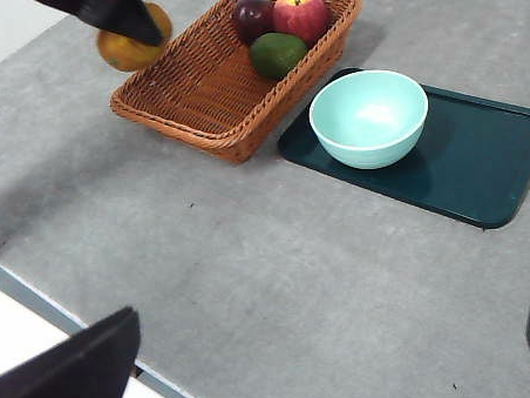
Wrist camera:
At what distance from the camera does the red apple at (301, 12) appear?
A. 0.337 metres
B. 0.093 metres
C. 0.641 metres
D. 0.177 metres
C
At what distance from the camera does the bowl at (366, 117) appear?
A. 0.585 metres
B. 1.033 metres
A
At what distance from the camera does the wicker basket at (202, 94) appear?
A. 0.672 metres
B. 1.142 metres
A
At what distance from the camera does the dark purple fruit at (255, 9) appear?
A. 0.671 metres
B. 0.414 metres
A
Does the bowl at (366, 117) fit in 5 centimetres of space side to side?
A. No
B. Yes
A
